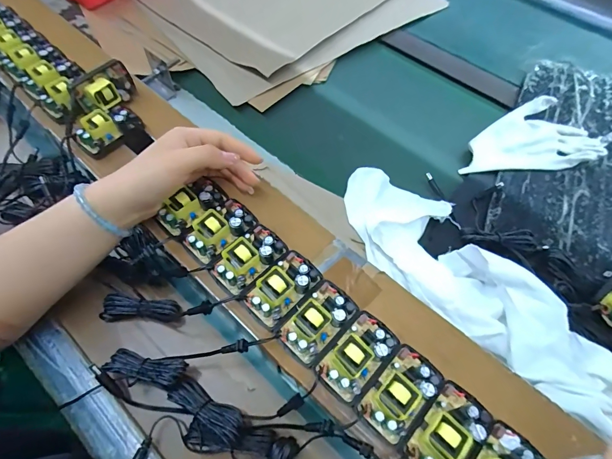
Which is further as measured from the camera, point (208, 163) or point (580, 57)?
point (580, 57)

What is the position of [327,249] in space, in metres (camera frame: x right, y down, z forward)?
(0.021, 0.020, 0.349)

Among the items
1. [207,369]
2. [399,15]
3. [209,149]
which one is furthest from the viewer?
[399,15]

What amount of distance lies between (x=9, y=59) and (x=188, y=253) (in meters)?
0.344

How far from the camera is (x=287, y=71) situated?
0.534 metres

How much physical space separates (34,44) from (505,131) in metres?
0.613

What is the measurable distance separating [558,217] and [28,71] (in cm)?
65.6

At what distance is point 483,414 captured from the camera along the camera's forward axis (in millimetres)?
267

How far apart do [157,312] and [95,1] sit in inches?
24.65

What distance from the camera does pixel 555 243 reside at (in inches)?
15.82

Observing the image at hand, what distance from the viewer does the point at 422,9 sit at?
64.4 cm

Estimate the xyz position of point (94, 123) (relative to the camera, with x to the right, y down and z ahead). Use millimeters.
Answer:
(-229, -115, 385)

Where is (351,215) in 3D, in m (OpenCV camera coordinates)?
(0.053, -0.016, 0.408)

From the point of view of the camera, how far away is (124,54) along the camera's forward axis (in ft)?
1.835

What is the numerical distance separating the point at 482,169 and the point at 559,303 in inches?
8.35

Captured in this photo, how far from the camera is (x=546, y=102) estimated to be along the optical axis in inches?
19.01

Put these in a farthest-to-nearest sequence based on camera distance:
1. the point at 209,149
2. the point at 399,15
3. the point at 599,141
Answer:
the point at 399,15, the point at 599,141, the point at 209,149

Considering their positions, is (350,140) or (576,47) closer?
(350,140)

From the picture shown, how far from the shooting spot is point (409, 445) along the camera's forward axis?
26.2 centimetres

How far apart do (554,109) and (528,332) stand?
0.367 meters

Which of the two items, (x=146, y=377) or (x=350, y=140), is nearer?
(x=146, y=377)

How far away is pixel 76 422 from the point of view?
30.6 cm

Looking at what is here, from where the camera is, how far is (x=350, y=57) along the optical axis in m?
0.575
